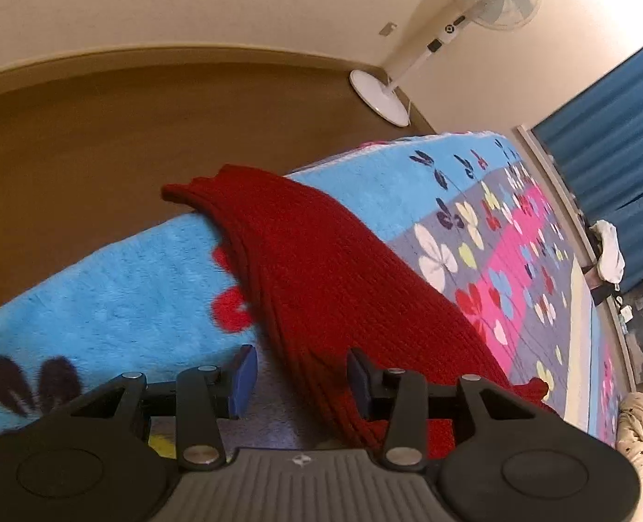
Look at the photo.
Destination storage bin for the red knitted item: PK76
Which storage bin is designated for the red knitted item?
The designated storage bin is PK76.

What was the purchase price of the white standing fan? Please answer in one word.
Indeterminable

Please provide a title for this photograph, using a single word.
Knitwear

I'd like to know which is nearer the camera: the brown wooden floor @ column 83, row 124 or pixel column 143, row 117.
brown wooden floor @ column 83, row 124

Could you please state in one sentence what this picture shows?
A black two-jawed gripper is positioned over a red knitted item lying on a colourful floral blanket, with a brown floor, a white standing fan and a blue curtain in the background.

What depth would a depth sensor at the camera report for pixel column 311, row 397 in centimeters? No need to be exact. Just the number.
16

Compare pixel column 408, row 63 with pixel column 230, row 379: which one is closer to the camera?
pixel column 230, row 379

